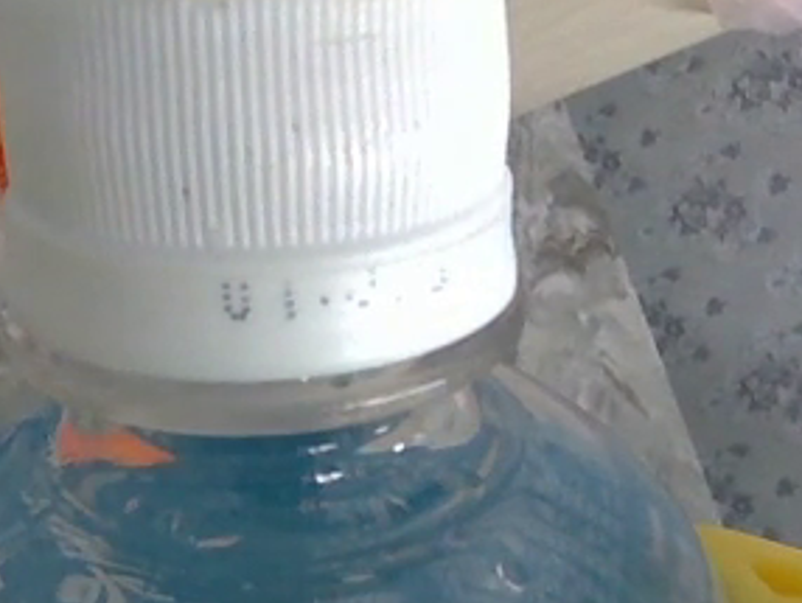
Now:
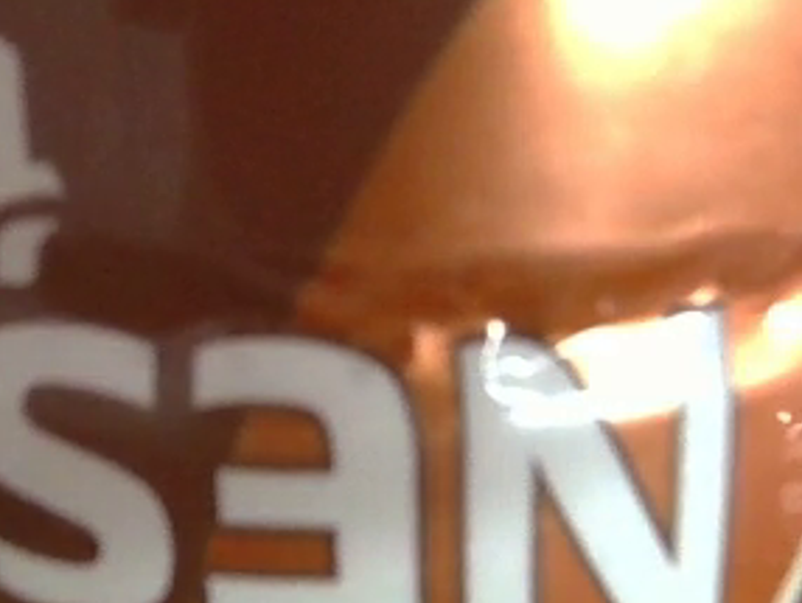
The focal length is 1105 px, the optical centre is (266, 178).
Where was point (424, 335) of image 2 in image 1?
out of view
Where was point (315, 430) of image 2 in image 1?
out of view
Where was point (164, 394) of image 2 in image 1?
out of view
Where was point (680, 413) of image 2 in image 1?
out of view
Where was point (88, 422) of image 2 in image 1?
out of view
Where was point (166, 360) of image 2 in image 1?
out of view
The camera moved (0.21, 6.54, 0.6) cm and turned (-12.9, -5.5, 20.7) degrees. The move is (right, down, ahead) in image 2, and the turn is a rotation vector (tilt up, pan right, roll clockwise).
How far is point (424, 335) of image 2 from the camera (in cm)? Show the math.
Match in image 1: out of view, so can't triangulate
Depth ≈ 5.0 cm
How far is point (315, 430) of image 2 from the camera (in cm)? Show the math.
Match in image 1: out of view, so can't triangulate
Depth ≈ 4.9 cm
